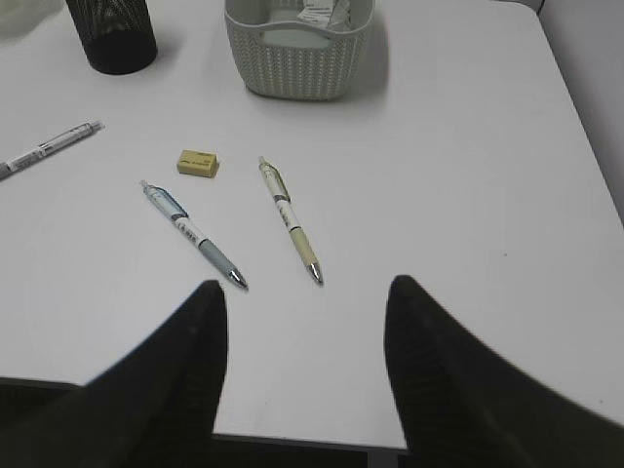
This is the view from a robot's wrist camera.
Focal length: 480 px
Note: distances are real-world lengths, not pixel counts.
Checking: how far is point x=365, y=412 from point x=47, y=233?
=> 0.292 m
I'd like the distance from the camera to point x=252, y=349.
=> 0.345 m
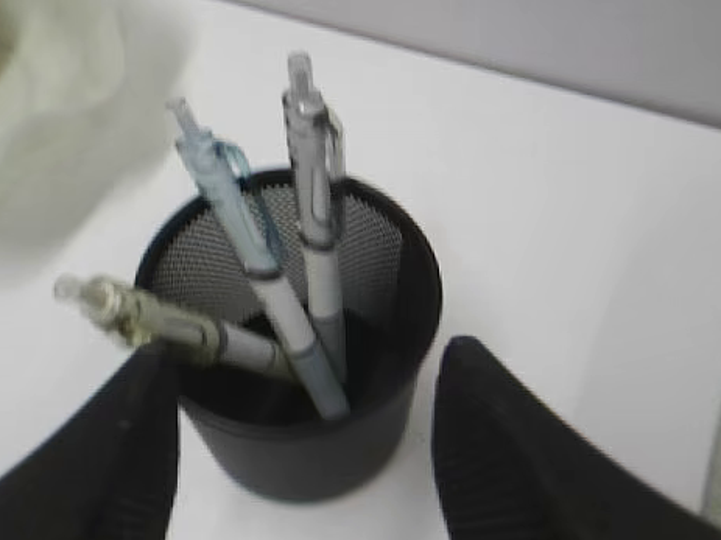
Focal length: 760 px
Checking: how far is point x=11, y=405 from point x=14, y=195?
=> 0.091 m
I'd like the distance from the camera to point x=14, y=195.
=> 0.313 m
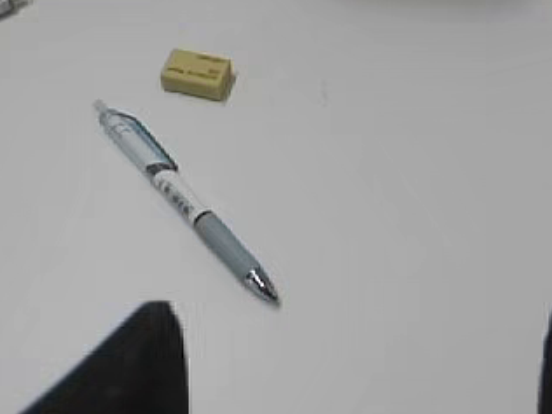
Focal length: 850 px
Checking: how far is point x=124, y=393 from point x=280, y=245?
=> 0.299 m
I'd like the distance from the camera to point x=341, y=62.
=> 0.461 m
